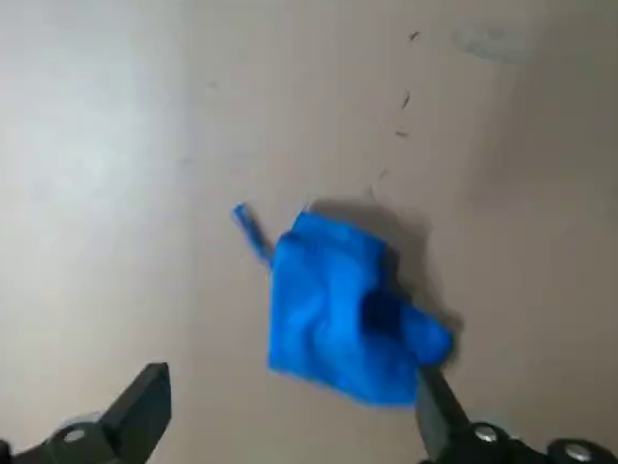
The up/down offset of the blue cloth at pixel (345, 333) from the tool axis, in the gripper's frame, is 4cm down.
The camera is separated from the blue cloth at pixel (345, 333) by 28cm.
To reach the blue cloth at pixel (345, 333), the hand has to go right.
